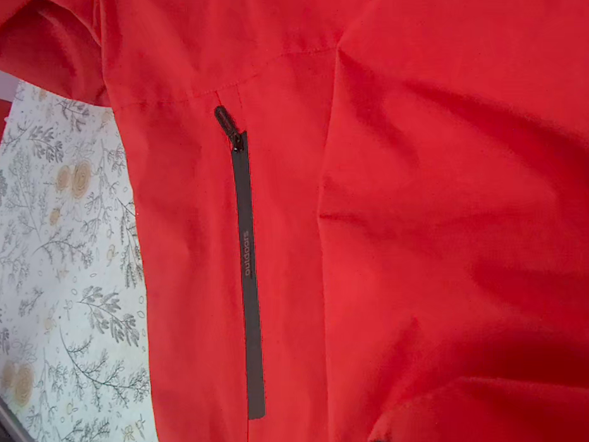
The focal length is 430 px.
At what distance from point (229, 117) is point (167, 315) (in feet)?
0.389

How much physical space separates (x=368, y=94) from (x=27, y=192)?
1.744ft

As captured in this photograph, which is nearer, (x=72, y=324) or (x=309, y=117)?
(x=309, y=117)

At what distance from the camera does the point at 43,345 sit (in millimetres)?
497

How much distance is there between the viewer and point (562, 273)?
0.394ft

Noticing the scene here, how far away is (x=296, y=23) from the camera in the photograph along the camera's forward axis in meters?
0.242

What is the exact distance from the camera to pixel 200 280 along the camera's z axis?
0.275m

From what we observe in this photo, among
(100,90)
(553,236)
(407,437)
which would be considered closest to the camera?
(407,437)

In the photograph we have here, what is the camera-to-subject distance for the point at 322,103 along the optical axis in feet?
0.742

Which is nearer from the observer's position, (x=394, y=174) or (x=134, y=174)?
(x=394, y=174)

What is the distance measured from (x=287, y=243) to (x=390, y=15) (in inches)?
4.58

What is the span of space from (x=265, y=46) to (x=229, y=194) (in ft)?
0.268

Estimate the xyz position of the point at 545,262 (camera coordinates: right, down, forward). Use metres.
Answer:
(0.081, 0.013, 0.123)

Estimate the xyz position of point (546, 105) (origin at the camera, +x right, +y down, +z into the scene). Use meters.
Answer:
(0.090, -0.039, 0.138)

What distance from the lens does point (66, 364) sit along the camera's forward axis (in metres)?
0.459

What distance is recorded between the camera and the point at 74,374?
447 millimetres

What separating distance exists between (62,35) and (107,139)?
13.9cm

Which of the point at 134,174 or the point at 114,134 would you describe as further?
the point at 114,134

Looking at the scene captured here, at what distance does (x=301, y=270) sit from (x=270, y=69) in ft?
0.354

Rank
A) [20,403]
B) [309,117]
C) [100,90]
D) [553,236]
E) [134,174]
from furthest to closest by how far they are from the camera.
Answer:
[20,403] → [100,90] → [134,174] → [309,117] → [553,236]

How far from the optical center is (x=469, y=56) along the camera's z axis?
0.158m

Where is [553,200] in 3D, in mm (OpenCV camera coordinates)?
(87, -7, 128)

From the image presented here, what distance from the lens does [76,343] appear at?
456mm
